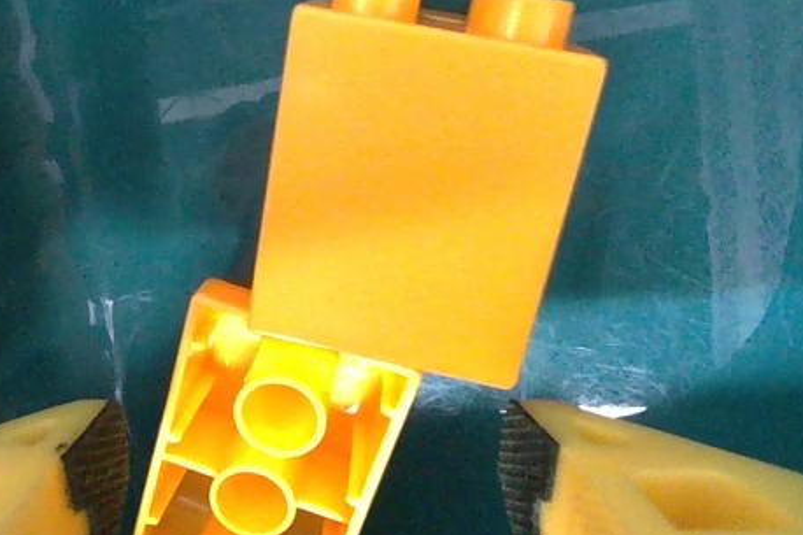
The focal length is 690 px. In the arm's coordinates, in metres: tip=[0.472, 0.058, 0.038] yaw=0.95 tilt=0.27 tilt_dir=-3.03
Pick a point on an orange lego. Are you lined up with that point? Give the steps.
Orange lego: pixel (433, 130)
Going straight down, the gripper lands at: (318, 423)
Error right in the image: about 0.014 m
Error up in the image: about 0.043 m
Image right, in the arm's axes = (cos(yaw), sin(yaw)) = (cos(0.95), sin(0.95)) = (0.582, 0.813)
Image up, in the arm's axes = (-sin(yaw), cos(yaw)) = (-0.813, 0.582)
Move = error right * image right + error up * image up = 0.014 * (0.582, 0.813) + 0.043 * (-0.813, 0.582) = (-0.027, 0.036) m
Target = tip + move = (0.472, 0.058) + (-0.027, 0.036) = (0.445, 0.094) m
Distance to move = sqrt((-0.027)^2 + 0.036^2) = 0.045 m
Lined up (within 0.02 m)? 0.045 >= 0.02, so no
